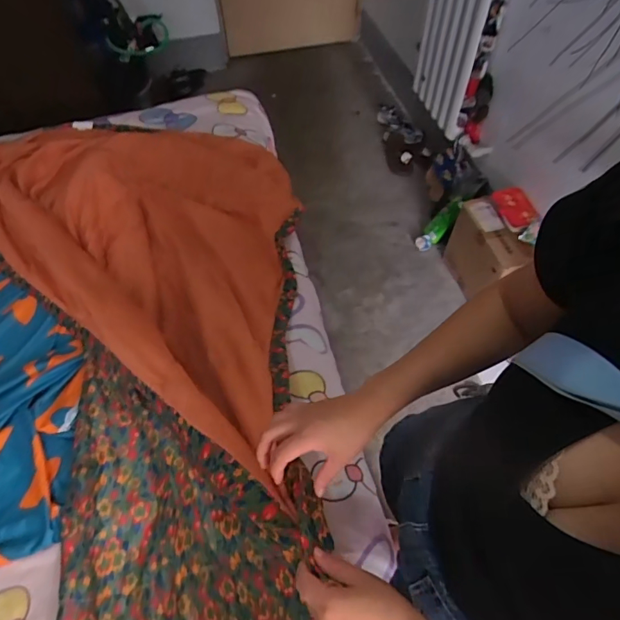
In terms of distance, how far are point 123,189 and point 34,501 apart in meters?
0.813

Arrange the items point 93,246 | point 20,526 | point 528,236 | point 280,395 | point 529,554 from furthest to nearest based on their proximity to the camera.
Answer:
point 528,236 > point 93,246 > point 20,526 > point 280,395 > point 529,554

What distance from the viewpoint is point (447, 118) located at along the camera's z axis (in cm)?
214.3

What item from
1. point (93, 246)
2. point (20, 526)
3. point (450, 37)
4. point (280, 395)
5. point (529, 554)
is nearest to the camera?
point (529, 554)

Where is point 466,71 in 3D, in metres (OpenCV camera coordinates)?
(0.725, -1.101, 2.023)

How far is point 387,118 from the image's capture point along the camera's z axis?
266.1cm

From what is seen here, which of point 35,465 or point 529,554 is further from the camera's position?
point 35,465

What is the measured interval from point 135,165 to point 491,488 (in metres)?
1.219

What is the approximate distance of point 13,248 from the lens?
1152 mm

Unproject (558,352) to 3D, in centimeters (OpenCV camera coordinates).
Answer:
(16.0, 2.7, 28.2)

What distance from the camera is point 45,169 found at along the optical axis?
123.9 cm

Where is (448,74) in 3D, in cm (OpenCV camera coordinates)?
(67.3, -114.7, 213.1)

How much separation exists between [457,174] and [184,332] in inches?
62.54

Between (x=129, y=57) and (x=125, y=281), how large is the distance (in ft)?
6.210

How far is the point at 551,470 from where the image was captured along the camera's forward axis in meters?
0.256

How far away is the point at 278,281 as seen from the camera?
1.141 metres

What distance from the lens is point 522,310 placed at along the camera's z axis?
18.01 inches

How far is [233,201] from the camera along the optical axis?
1257mm

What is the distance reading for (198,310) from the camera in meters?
1.037

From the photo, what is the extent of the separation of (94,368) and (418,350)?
2.358ft

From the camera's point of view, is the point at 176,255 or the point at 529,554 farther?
the point at 176,255

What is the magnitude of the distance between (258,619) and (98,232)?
908 millimetres

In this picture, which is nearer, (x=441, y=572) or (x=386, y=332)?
(x=441, y=572)
